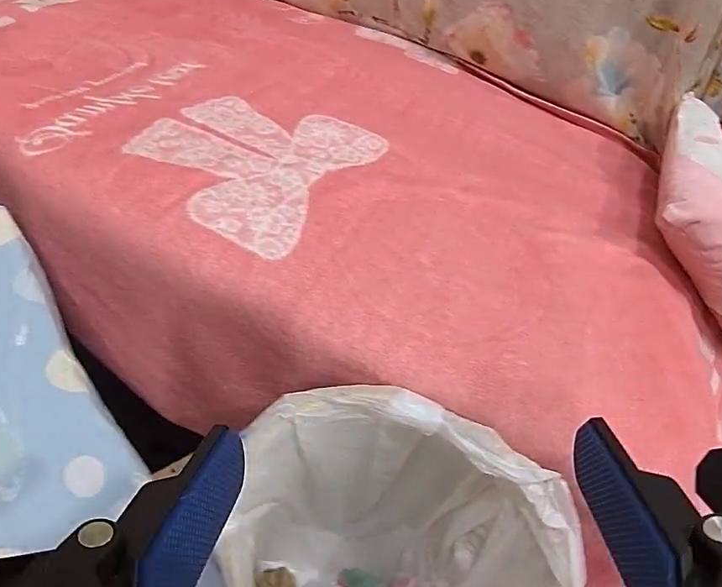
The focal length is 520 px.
What's the depth to pixel (522, 230)? Use inches.
=> 22.2
From where the camera stands, is pixel (234, 96) or pixel (141, 154) closer?
=> pixel (141, 154)
Of pixel (540, 509) and pixel (183, 154), which is a longer way from the camera?
=> pixel (183, 154)
